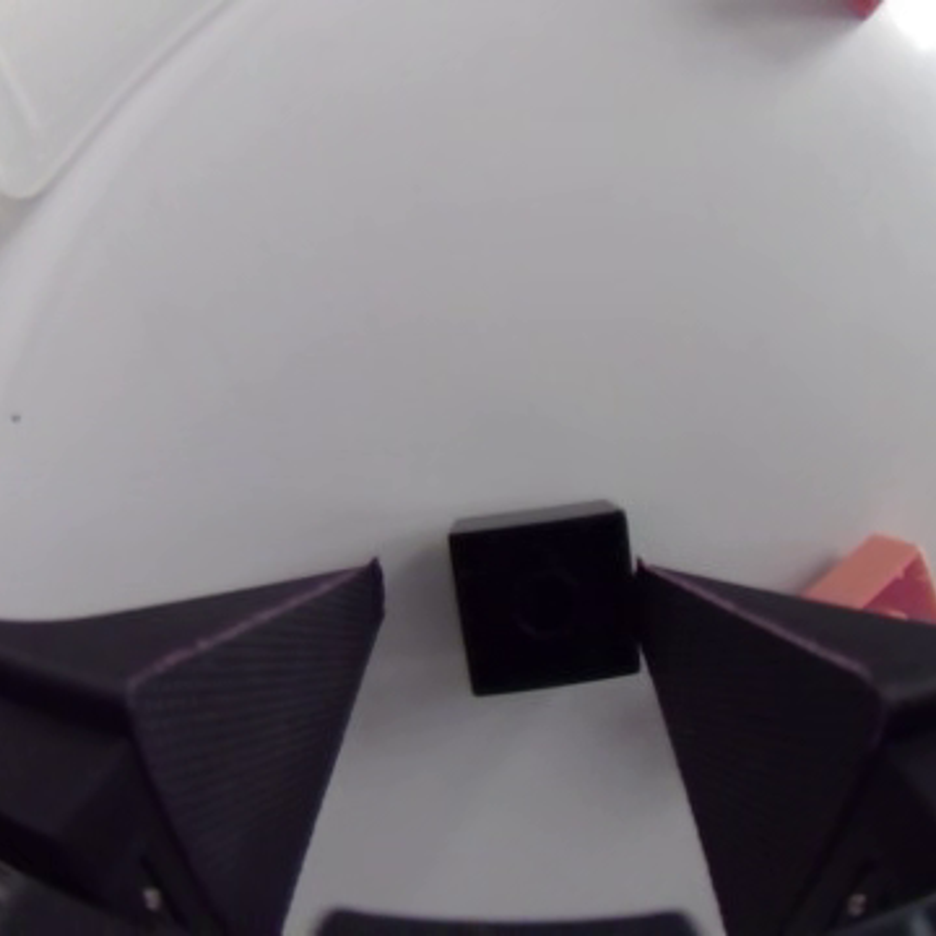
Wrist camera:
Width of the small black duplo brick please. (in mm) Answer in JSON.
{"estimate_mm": 32}

